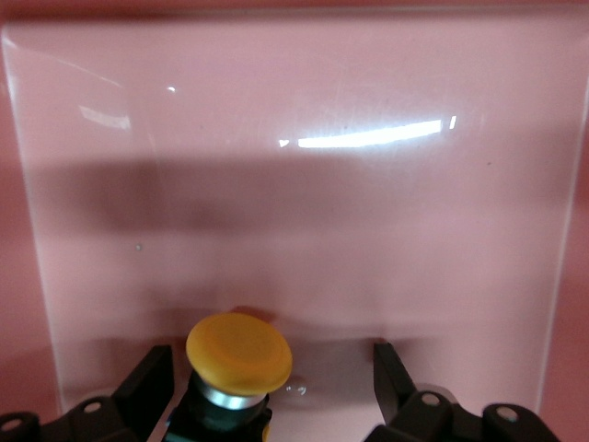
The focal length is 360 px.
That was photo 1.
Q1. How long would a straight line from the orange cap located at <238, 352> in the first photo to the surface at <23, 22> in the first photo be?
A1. approx. 13.7 centimeters

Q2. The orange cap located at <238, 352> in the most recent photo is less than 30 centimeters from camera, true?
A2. yes

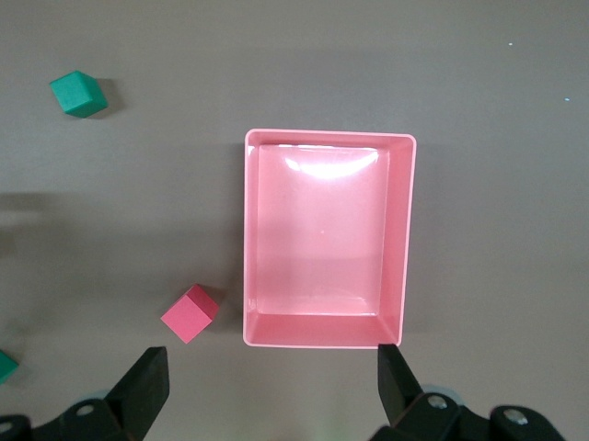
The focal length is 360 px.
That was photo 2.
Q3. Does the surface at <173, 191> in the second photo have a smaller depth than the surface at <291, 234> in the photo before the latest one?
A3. no

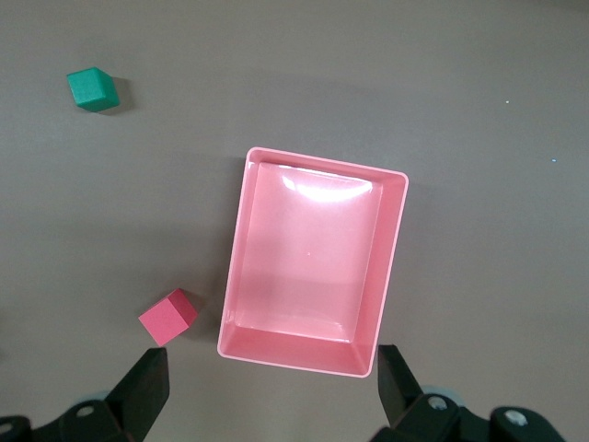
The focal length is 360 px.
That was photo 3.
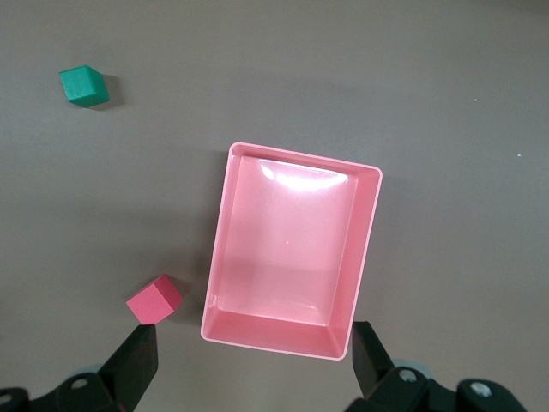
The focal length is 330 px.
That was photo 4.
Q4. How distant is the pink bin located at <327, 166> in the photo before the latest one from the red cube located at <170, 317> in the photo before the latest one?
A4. approx. 34.8 centimeters

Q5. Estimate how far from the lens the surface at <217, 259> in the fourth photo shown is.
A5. approx. 55.2 centimeters

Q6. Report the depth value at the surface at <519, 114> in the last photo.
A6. approx. 60.7 centimeters

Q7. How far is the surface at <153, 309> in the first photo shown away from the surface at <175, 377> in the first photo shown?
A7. approx. 3.3 centimeters

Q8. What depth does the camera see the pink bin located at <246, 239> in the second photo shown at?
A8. approx. 51.9 centimeters

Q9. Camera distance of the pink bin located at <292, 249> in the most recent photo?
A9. approx. 62.2 centimeters

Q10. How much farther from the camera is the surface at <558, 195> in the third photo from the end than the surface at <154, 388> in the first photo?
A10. 47.7 centimeters

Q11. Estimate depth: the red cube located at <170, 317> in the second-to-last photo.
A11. approx. 57.2 centimeters

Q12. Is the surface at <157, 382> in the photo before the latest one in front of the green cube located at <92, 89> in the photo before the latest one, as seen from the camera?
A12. yes

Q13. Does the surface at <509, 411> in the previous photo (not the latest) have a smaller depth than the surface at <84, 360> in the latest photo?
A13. yes

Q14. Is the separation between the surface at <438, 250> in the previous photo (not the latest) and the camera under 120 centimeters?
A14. yes

